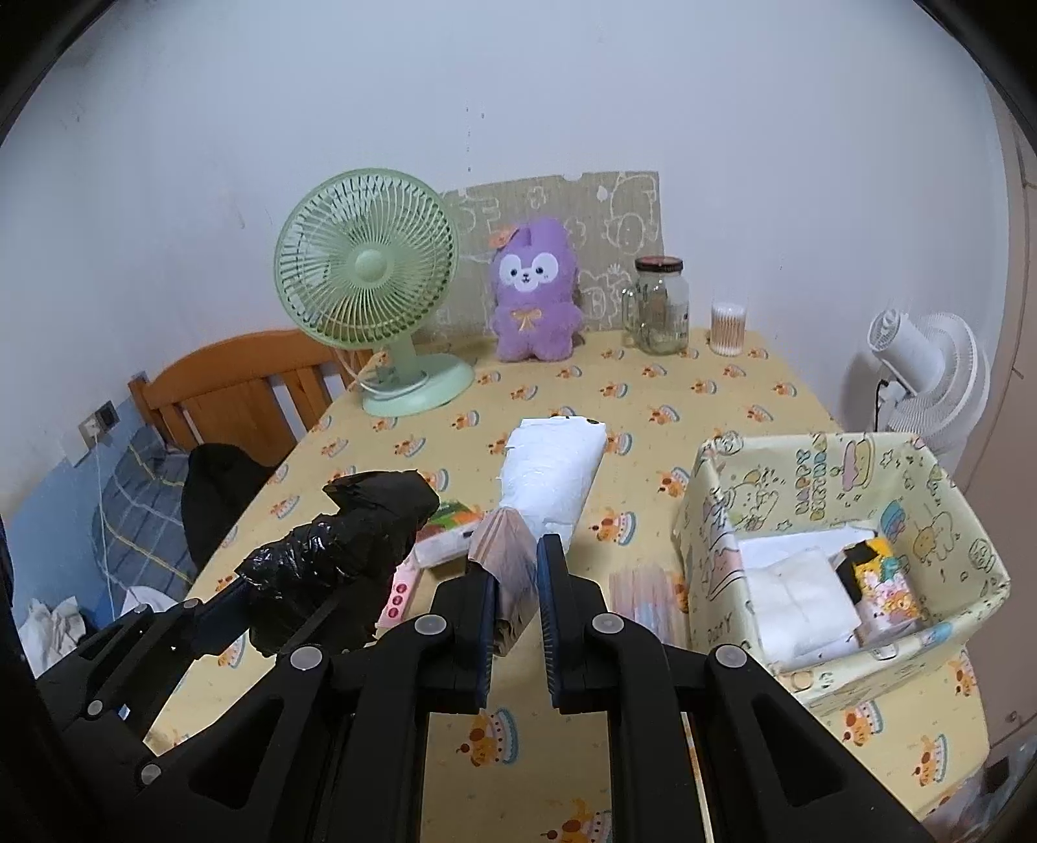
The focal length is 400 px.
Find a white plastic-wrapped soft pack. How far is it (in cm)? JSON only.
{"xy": [552, 458], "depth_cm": 13.7}
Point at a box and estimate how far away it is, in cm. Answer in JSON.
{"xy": [811, 481], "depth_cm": 21.4}
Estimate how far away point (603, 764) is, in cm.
16.3
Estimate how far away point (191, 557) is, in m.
0.605
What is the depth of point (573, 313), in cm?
56.2
